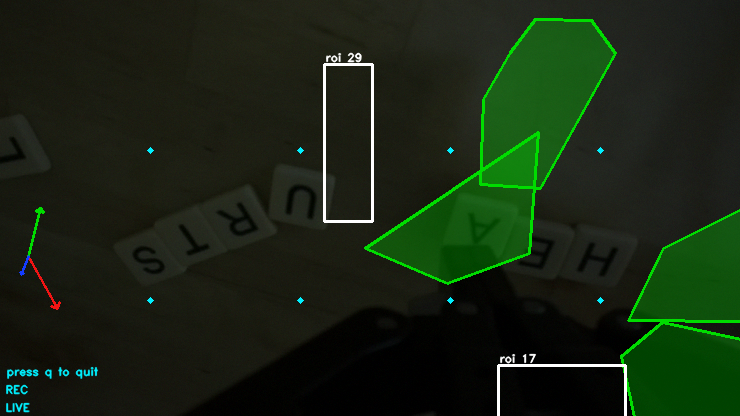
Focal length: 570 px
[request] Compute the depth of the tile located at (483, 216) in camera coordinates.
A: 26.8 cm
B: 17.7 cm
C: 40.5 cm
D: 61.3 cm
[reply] B
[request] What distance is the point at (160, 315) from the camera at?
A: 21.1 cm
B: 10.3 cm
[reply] A
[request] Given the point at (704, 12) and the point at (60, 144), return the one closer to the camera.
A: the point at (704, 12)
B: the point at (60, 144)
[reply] A
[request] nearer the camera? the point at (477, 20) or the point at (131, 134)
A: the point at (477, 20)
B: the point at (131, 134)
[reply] A
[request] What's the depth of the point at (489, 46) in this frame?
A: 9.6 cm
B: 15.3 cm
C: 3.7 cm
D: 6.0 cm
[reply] B
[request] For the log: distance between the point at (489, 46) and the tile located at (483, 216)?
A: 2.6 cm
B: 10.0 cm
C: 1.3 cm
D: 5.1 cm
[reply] D
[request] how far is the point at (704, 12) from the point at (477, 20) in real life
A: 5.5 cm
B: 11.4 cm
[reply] A
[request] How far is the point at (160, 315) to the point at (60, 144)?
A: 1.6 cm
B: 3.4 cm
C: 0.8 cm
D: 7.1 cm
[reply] D
